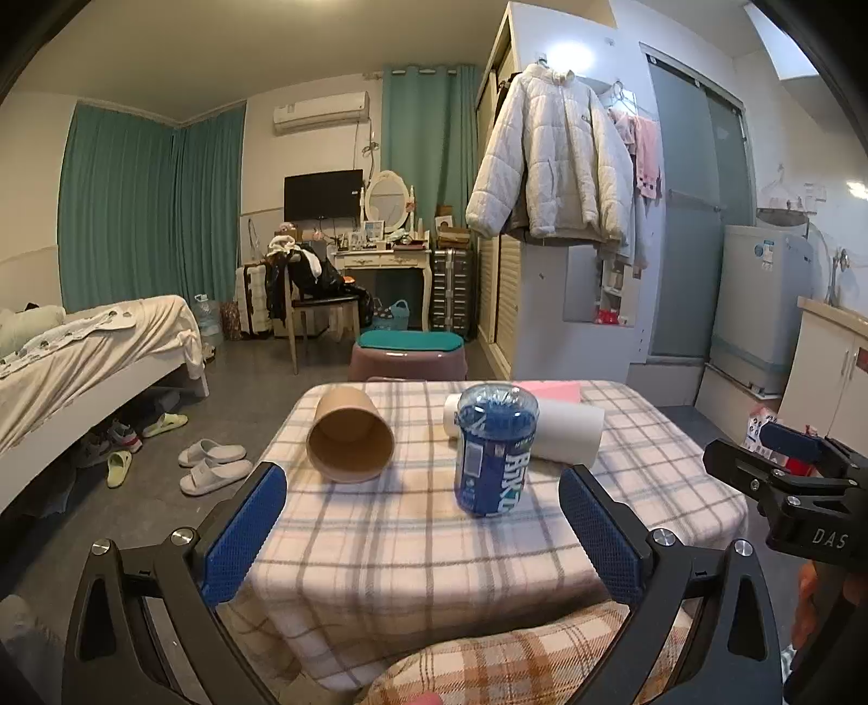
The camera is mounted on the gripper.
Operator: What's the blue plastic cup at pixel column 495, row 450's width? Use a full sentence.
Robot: Edge to edge, the blue plastic cup at pixel column 495, row 450 spans 64 millimeters.
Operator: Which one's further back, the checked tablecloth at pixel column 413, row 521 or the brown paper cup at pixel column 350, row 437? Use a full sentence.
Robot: Of the pair the checked tablecloth and the brown paper cup at pixel column 350, row 437, the one farther out is the brown paper cup.
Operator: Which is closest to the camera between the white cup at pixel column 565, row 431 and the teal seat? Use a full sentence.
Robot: Comparing the white cup at pixel column 565, row 431 with the teal seat, the nearer to the camera is the white cup.
